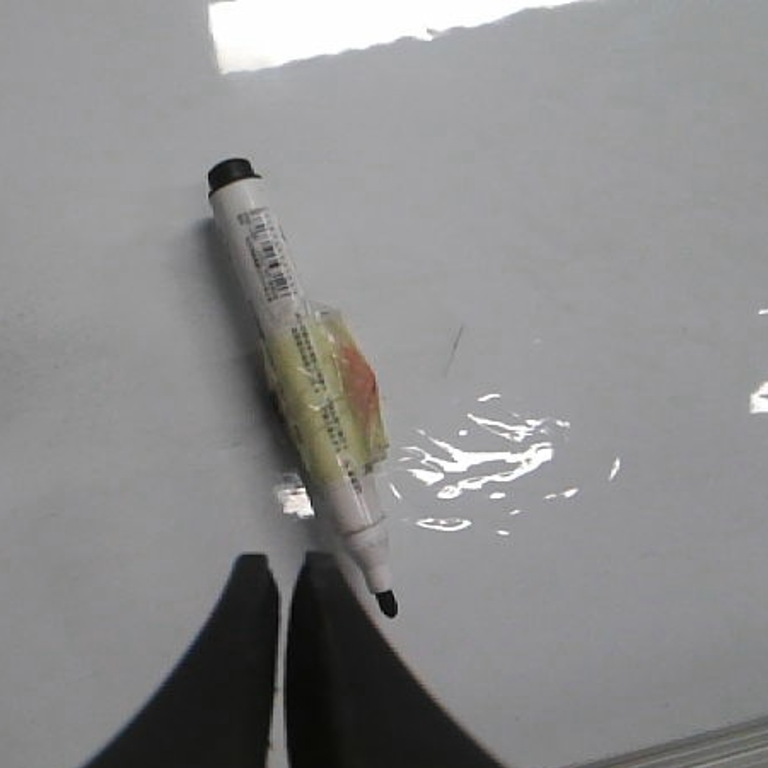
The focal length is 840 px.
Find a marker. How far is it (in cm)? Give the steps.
Location: (323, 383)
Edge pixels: (232, 159), (387, 540)
Size in pixels = sqrt((387 - 232)^2 + (540 - 159)^2) = 411 px
Physical size: about 11.0 cm
Distance = focal length * physical size / size in pixels = 840 * 11.0 / 411 = 22.5 cm
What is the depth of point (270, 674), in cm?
8.4
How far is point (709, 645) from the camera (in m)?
0.254
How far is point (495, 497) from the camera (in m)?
0.252
